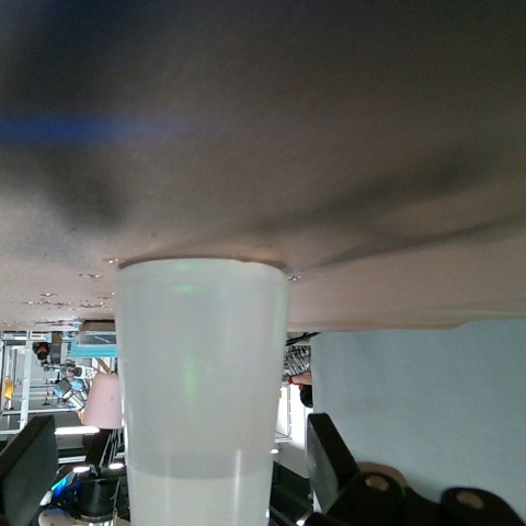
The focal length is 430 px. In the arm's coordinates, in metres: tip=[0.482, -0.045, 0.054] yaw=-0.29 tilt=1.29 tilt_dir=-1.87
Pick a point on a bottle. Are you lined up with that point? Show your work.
Bottle: pixel (201, 372)
Going straight down, the gripper lands at: (187, 272)
Gap right in the image ≈ 0.006 m
Gap up in the image ≈ 0.024 m (measured in the arm's xy plane; from this camera angle, the point appears below the landing spot)
Image right, in the arm's axes = (cos(yaw), sin(yaw)) = (cos(-0.29), sin(-0.29)) = (0.958, -0.286)
Image up, in the arm's axes = (-sin(yaw), cos(yaw)) = (0.286, 0.958)
Move = gap right × image right + gap up × image up = 0.006 × (0.958, -0.286) + 0.024 × (0.286, 0.958) = (0.013, 0.021) m
Target = tip + move = (0.482, -0.045) + (0.013, 0.021) = (0.495, -0.024) m
Distance to move = √(0.013² + 0.021²) = 0.025 m
Lined up (within 0.02 m)? 0.025 ≥ 0.02, so no
